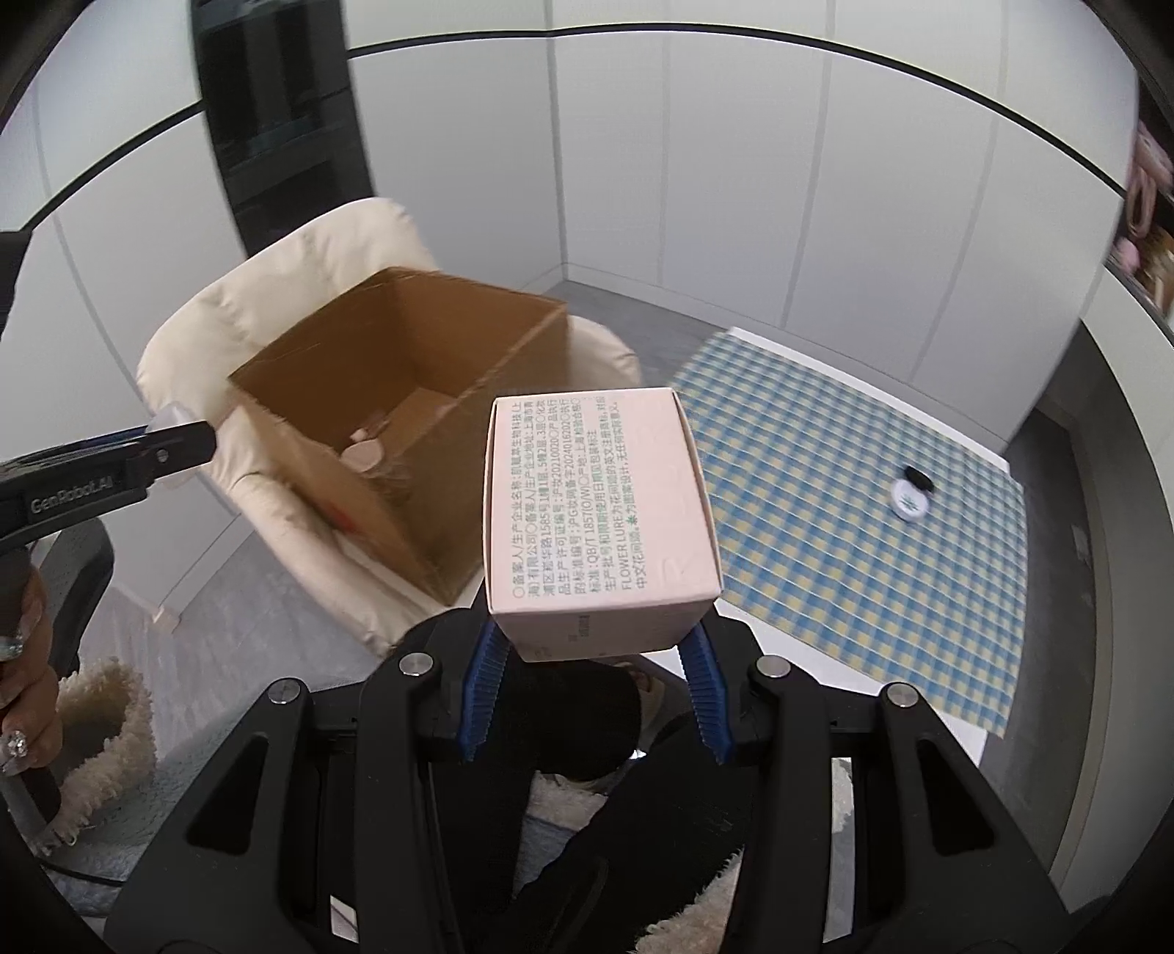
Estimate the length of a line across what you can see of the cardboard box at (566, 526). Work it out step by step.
Actual size: about 4.4 cm
Edges: (484, 532), (711, 516)
Size in pixels = sqrt((711 - 484)^2 + (532 - 516)^2) = 228 px
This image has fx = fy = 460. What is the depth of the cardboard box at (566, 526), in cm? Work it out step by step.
Distance from the camera = focal length * actual size / size in pixels = 460 * 4.4 / 228 = 8.9 cm
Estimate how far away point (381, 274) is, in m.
0.530
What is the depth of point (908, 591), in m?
0.402
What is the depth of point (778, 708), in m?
0.064
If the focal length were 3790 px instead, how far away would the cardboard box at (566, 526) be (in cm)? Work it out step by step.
Distance from the camera = focal length * actual size / size in pixels = 3790 * 4.4 / 228 = 73.1 cm
